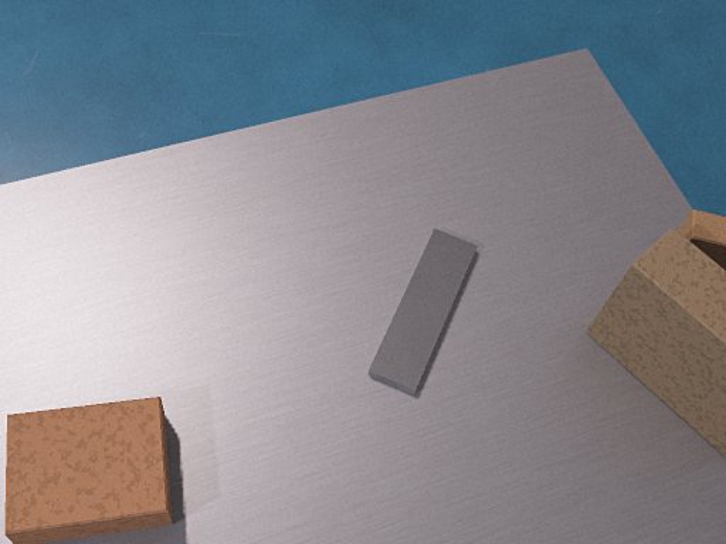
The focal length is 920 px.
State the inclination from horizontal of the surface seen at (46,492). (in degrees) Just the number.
0
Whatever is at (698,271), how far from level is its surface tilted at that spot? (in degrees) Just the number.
0
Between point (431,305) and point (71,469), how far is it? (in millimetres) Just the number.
163
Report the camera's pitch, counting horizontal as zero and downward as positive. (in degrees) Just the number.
59
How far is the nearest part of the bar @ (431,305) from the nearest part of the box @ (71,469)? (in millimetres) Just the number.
85
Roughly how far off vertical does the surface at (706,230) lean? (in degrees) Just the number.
90
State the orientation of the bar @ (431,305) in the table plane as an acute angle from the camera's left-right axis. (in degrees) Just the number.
67
